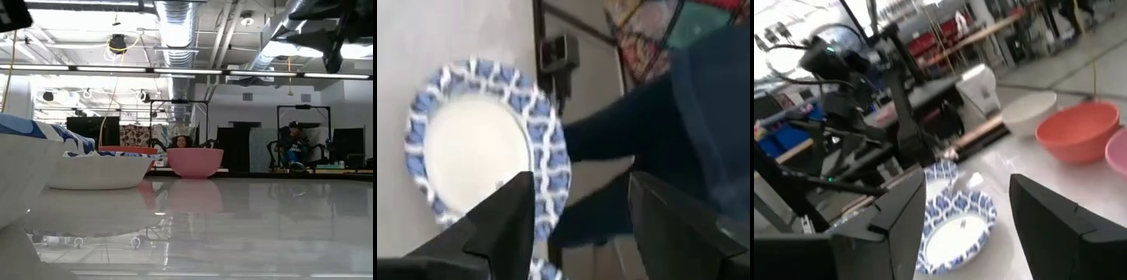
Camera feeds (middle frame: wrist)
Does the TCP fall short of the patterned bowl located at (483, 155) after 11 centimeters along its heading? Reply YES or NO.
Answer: YES
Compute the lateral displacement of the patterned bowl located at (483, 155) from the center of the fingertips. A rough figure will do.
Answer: 8 centimeters left
